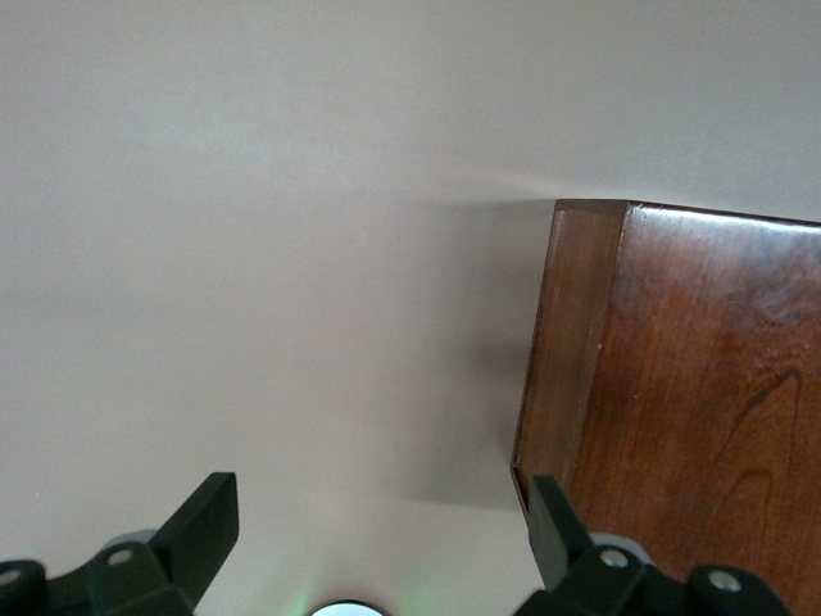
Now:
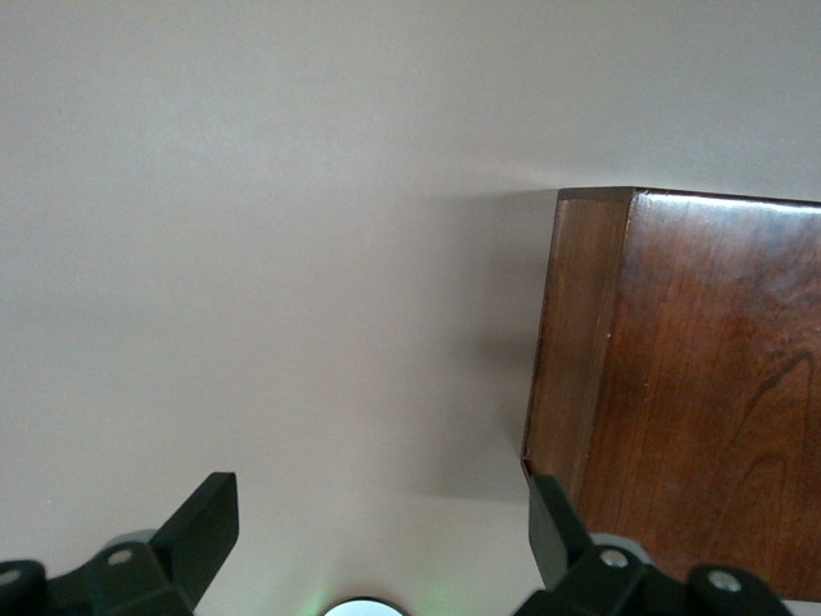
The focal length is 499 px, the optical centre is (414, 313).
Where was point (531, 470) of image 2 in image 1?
[521, 478]
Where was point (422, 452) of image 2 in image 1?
[412, 456]
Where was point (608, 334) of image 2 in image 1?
[599, 345]
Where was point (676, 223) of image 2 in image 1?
[669, 238]
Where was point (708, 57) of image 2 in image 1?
[707, 74]
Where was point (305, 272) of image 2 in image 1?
[302, 273]
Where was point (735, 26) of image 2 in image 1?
[734, 45]
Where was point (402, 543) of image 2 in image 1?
[389, 547]
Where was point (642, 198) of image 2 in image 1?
[636, 211]
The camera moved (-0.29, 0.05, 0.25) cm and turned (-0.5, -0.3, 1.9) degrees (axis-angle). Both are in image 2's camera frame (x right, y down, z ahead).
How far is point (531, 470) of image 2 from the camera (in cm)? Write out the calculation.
In image 1: (521, 478)
Lens distortion: small
Corrected for the turn = (521, 478) rotated by (0.5, 0.3, -1.9) degrees = (529, 470)
Disparity in x = 529 - 531 = -2 px, too small to triangulate
Depth by eye ~ 59.5 cm
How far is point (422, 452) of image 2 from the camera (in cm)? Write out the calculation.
In image 1: (412, 456)
Lens distortion: small
Corrected for the turn = (412, 456) rotated by (0.5, 0.3, -1.9) degrees = (419, 451)
Disparity in x = 419 - 422 = -3 px, too small to triangulate
Depth by eye ~ 64.7 cm
